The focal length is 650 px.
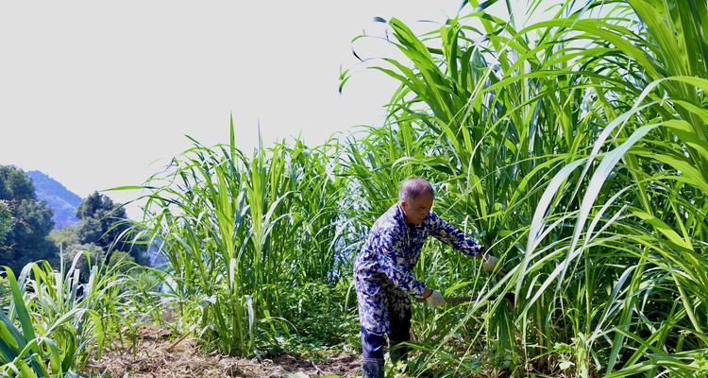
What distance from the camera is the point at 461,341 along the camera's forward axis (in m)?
2.59

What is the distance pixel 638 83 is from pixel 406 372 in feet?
5.16

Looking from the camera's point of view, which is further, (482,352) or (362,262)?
(362,262)

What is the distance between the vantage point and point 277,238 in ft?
11.1

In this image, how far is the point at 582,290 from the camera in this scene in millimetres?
1967

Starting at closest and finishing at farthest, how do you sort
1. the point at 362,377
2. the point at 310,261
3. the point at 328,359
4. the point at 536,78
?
the point at 536,78 < the point at 362,377 < the point at 328,359 < the point at 310,261

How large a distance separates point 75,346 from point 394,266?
1.21 meters

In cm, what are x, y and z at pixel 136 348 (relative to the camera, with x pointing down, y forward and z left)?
(76, 314, 105)

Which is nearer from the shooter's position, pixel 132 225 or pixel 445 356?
pixel 445 356

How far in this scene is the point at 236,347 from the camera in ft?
10.4

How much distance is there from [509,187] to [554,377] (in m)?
0.65

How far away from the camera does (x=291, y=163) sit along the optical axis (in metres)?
3.52

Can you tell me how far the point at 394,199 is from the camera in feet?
9.44

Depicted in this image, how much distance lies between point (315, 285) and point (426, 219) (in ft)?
4.50

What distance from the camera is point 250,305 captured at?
298 centimetres

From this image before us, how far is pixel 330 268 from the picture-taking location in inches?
166

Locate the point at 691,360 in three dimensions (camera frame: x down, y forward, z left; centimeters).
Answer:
(42, 161, -83)

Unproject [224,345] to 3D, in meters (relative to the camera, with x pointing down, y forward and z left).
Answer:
(0.75, 3.15, 0.63)

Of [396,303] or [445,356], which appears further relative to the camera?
[396,303]

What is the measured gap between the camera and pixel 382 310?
281 centimetres

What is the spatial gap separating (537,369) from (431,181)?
3.17ft

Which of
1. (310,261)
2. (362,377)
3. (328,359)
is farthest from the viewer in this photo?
(310,261)

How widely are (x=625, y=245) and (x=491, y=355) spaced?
81cm
